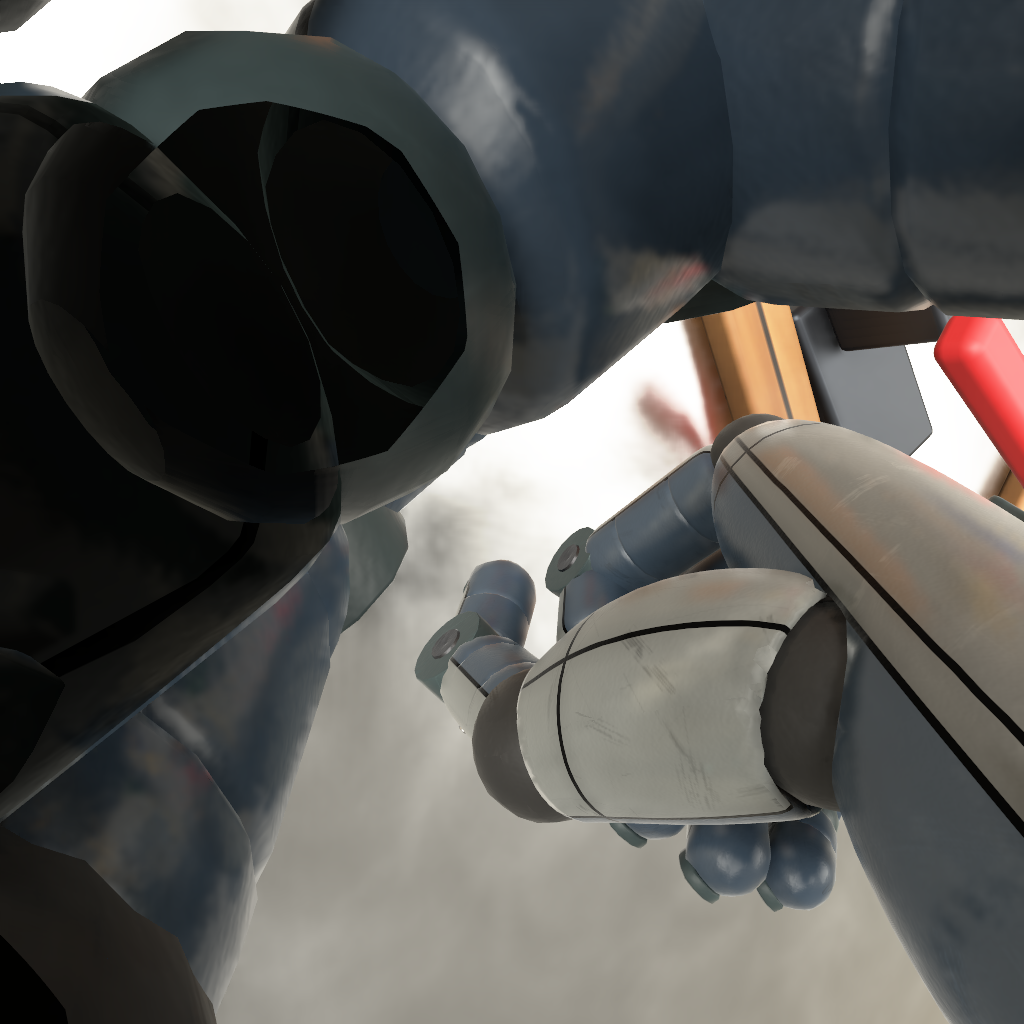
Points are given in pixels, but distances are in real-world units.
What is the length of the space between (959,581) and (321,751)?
0.171 m

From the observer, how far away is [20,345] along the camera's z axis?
0.077 ft

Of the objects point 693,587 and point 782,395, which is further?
point 782,395

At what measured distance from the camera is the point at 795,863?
0.121m

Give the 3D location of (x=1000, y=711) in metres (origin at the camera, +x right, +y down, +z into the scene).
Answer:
(0.038, 0.015, 0.058)

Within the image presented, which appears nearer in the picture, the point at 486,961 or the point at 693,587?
the point at 693,587

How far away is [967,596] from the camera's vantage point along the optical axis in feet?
0.224

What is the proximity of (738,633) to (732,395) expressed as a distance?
188mm

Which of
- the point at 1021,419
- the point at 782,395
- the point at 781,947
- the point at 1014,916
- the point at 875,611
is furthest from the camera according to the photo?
the point at 781,947

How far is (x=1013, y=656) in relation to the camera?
0.061 metres

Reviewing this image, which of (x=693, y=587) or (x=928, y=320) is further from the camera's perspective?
(x=928, y=320)

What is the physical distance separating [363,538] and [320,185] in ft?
0.067

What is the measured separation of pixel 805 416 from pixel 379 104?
266 mm

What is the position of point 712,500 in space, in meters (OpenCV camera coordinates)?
(0.031, -0.002, 0.118)

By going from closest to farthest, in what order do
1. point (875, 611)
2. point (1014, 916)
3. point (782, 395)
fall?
point (1014, 916)
point (875, 611)
point (782, 395)

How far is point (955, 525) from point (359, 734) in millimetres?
166

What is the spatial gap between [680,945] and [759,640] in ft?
0.803

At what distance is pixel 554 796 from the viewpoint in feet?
0.331

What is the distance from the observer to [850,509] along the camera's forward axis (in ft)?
0.288

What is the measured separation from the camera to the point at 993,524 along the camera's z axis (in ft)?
0.257

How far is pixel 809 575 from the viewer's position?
0.283 ft

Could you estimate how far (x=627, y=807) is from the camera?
9.3 centimetres

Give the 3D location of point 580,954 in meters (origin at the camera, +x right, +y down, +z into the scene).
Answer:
(0.023, 0.148, 0.252)
